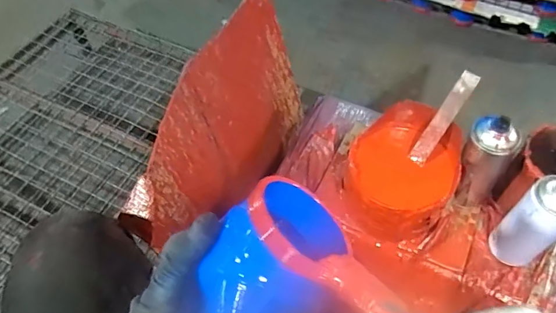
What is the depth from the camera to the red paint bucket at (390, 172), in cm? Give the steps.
Edges: (456, 124), (365, 228)
Real size across the view ≈ 21.3 cm
Apparent size = √((456 - 365)² + (228 - 124)²) = 138 px
Focal length ≈ 430 px
Distance from the camera = focal length × real size / apparent size = 430 × 21.3 / 138 = 66.4 cm
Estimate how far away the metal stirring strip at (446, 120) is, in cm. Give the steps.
Edges: (473, 73), (414, 162)
Real size across the view ≈ 15.6 cm
Apparent size = √((473 - 414)² + (162 - 73)²) = 107 px
Distance from the camera = focal length × real size / apparent size = 430 × 15.6 / 107 = 62.7 cm
